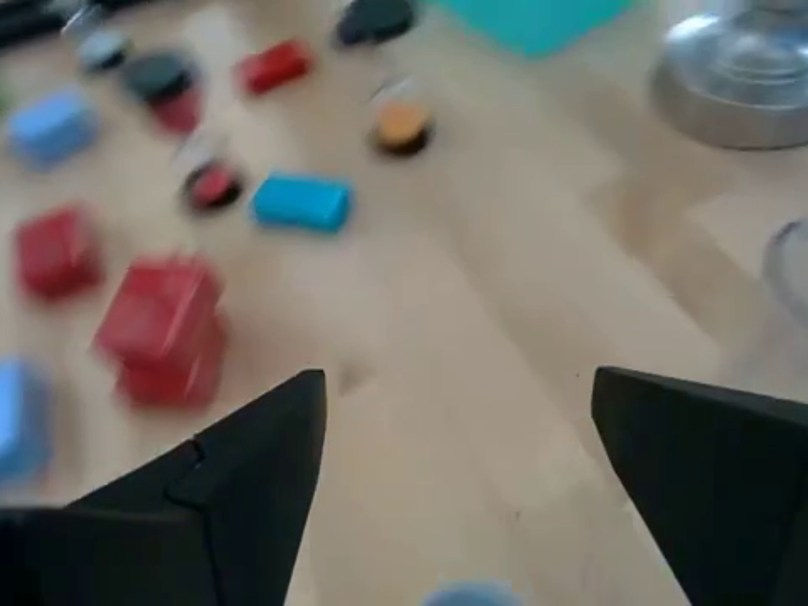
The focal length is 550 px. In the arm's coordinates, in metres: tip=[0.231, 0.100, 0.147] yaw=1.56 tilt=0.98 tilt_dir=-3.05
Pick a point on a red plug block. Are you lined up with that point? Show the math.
Red plug block: pixel (59, 266)
Where the gripper would land if lowered straight down: (494, 554)
Error right in the picture ≈ -0.258 m
Error up in the picture ≈ 0.165 m
Picture right, in the arm's axes = (cos(yaw), sin(yaw)) = (cos(1.56), sin(1.56)) = (0.011, 1.000)
Picture up, in the arm's axes = (-sin(yaw), cos(yaw)) = (-1.000, 0.011)
Move = error right × picture right + error up × picture up = -0.258 × (0.011, 1.000) + 0.165 × (-1.000, 0.011) = (-0.168, -0.256) m
Target = tip + move = (0.231, 0.100) + (-0.168, -0.256) = (0.063, -0.156) m
Length of the move = √((-0.168)² + (-0.256)²) = 0.306 m
Lined up (within 0.02 m)? 0.306 ≥ 0.02, so no
